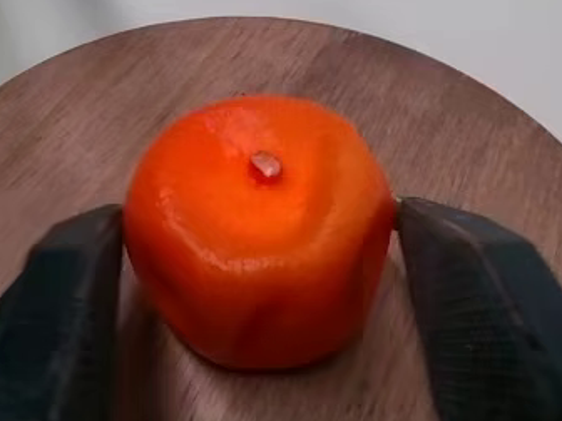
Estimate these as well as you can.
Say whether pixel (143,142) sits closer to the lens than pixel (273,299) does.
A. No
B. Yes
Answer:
A.
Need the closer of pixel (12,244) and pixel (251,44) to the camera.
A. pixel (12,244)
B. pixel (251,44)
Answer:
A.
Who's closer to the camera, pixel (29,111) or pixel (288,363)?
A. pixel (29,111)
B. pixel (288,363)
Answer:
B.
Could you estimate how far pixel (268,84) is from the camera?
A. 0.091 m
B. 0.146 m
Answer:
B.
